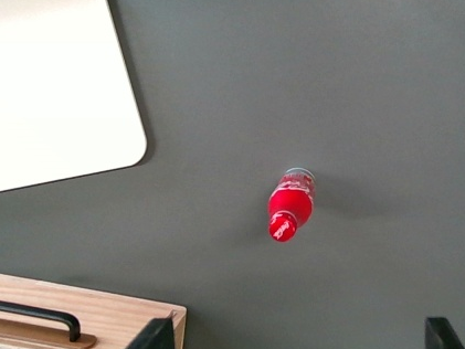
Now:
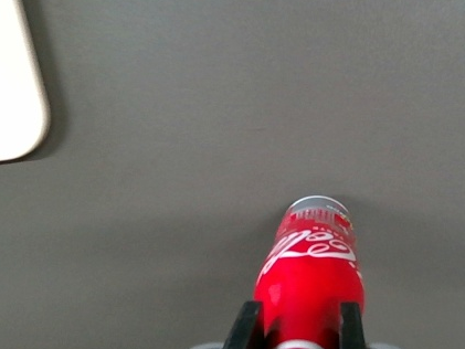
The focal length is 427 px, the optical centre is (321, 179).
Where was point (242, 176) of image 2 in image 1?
[243, 172]
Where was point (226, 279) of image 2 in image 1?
[239, 227]
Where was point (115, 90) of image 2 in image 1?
[176, 132]
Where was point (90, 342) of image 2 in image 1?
[168, 266]
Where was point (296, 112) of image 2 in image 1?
[269, 137]
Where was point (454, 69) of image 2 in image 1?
[348, 110]
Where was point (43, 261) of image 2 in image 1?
[142, 223]
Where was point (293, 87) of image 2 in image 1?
[266, 125]
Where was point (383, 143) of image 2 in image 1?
[315, 150]
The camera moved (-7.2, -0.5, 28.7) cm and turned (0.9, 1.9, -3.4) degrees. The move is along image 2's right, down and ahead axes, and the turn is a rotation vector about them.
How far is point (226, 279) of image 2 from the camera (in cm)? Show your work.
Same point in image 1: (239, 227)
Lens distortion: small
Corrected for the turn = (239, 227) rotated by (-0.9, -1.9, 3.4) degrees = (221, 229)
Shift in y = 229 − 279 = -50 px
Pixels from centre = 229 − 179 = 50 px
Depth = (focal length × move down − pixels from centre × move ahead) ÷ shift = (427 × (-0.5) − 50 × 28.7) ÷ (-50) = (-213.5 − 1435) ÷ (-50) = -1648.5 ÷ (-50) = 33.0 cm
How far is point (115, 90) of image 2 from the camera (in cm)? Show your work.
Same point in image 1: (176, 132)
Lens distortion: small
Corrected for the turn = (176, 132) rotated by (-0.9, -1.9, 3.4) degrees = (163, 129)
Shift in x = 163 − 115 = 48 px
Pixels from centre = 163 − 321 = -158 px
Depth = (focal length × move right − pixels from centre × move ahead) ÷ shift = (427 × (-7.2) − (-158) × 28.7) ÷ 48 = (-3074.4 − (-4534.6)) ÷ 48 = 1460.2 ÷ 48 = 30.4 cm
